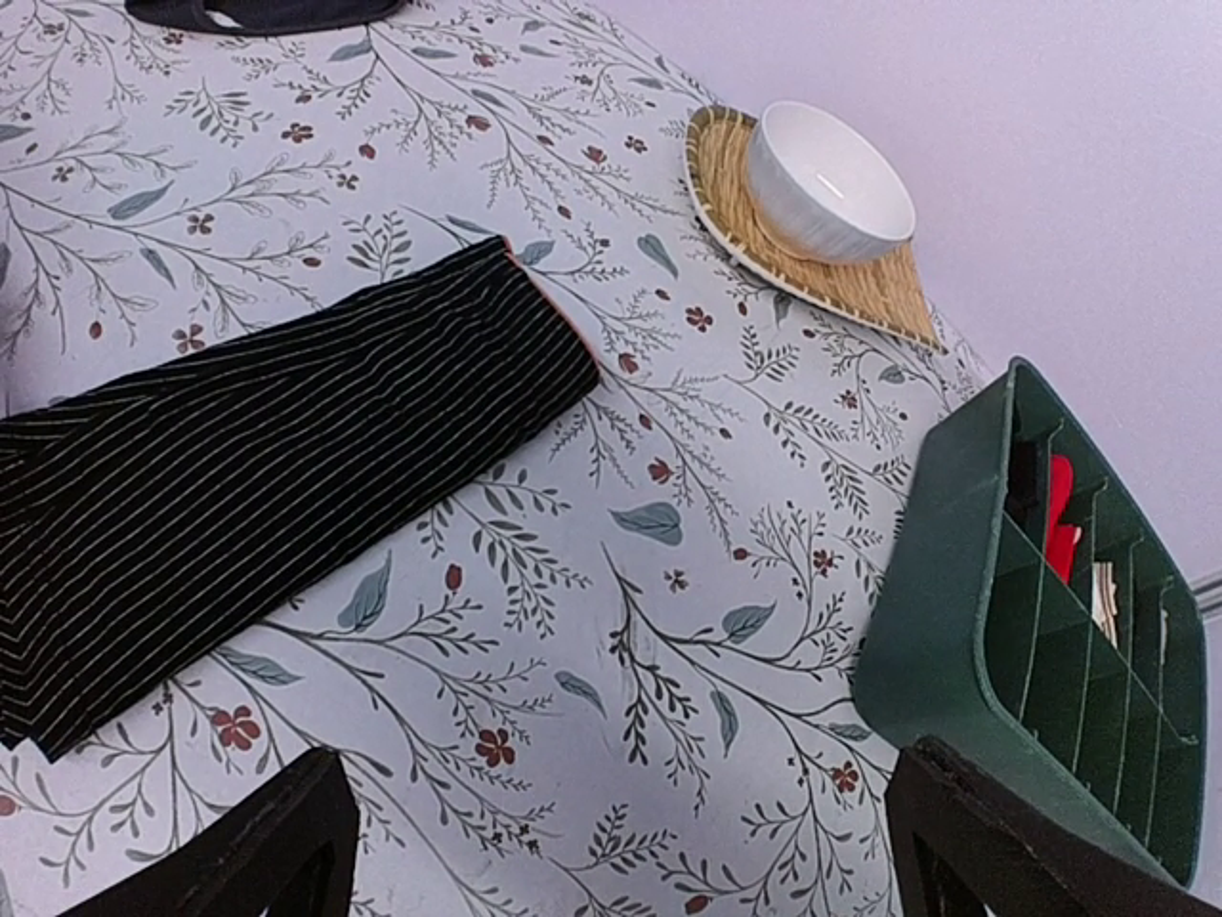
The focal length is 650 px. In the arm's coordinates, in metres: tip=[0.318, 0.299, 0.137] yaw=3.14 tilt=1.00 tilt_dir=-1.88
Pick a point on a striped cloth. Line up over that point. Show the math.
Striped cloth: pixel (184, 495)
Spot straight below the gripper: (459, 778)
Gap right in the image ≈ -0.103 m
Gap up in the image ≈ 0.079 m
Image right, in the arm's axes = (cos(yaw), sin(yaw)) = (cos(3.14), sin(3.14)) = (-1.000, 0.002)
Image up, in the arm's axes = (-sin(yaw), cos(yaw)) = (-0.002, -1.000)
Move = gap right × image right + gap up × image up = -0.103 × (-1.000, 0.002) + 0.079 × (-0.002, -1.000) = (0.103, -0.079) m
Target = tip + move = (0.318, 0.299) + (0.103, -0.079) = (0.421, 0.220) m
Length of the move = √(0.103² + (-0.079)²) = 0.130 m
Lined up before moving (within 0.02 m)? 0.130 ≥ 0.02, so no
